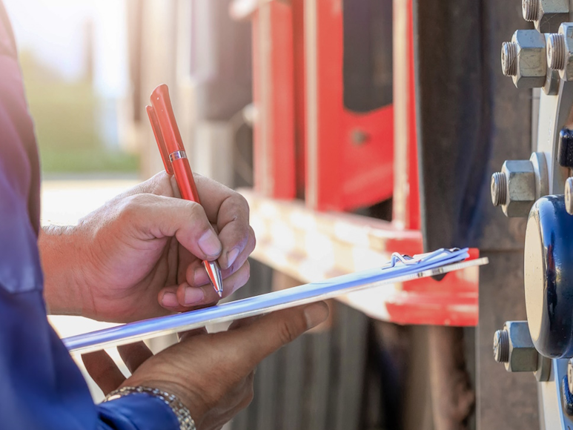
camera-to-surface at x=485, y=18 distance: 866 mm
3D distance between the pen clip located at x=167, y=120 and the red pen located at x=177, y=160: 28 mm
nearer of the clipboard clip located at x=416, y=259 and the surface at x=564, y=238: the surface at x=564, y=238
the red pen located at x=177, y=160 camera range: 866 mm
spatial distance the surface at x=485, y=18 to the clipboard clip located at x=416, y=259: 199 mm
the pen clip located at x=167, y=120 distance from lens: 867 mm
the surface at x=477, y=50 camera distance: 864 mm
